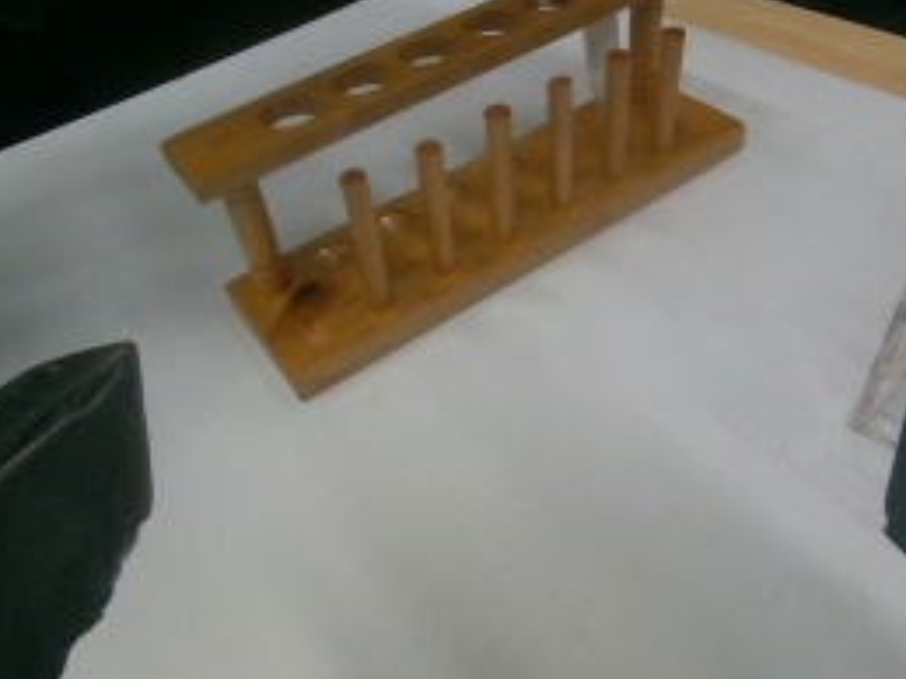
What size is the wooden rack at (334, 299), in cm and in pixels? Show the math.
True span ~ 19.4 cm
Edge pixels: (250, 262), (682, 63)
Apparent span = sqrt((682 - 250)**2 + (262 - 63)**2) = 476 px
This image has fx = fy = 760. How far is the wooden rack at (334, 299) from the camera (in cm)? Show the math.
Depth = focal length * true span / apparent span = 760 * 19.4 / 476 = 31.0 cm
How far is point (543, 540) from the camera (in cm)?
23.6
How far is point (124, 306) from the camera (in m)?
0.341
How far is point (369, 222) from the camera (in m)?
0.267
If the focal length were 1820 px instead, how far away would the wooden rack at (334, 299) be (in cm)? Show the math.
Depth = focal length * true span / apparent span = 1820 * 19.4 / 476 = 74.2 cm
